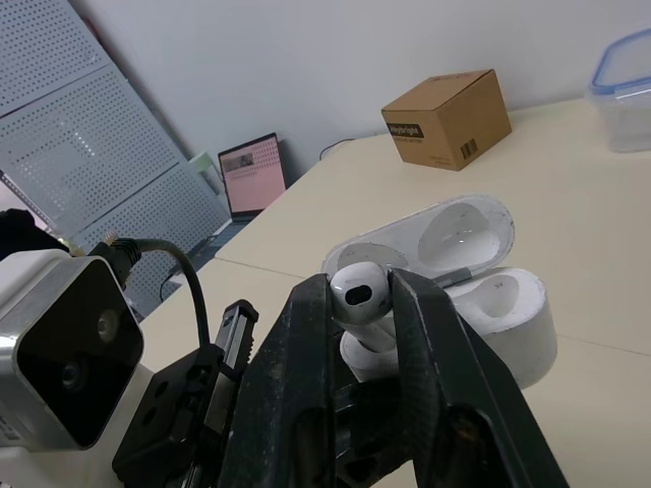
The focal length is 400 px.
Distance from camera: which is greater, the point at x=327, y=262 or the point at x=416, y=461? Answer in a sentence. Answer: Seen from the camera, of the point at x=327, y=262 and the point at x=416, y=461 the further one is the point at x=327, y=262.
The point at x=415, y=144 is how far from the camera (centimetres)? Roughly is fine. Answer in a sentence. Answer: The distance between the camera and the point at x=415, y=144 comes out to 64 cm.
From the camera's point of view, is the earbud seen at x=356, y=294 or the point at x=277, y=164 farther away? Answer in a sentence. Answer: Of the point at x=277, y=164 and the earbud seen at x=356, y=294, the camera is farther from the point at x=277, y=164.
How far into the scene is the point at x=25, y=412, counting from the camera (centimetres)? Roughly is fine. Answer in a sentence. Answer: The distance between the camera and the point at x=25, y=412 comes out to 9 cm.
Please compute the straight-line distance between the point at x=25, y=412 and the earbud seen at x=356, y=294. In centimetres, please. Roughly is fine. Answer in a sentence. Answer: The direct distance between the point at x=25, y=412 and the earbud seen at x=356, y=294 works out to 8 cm.
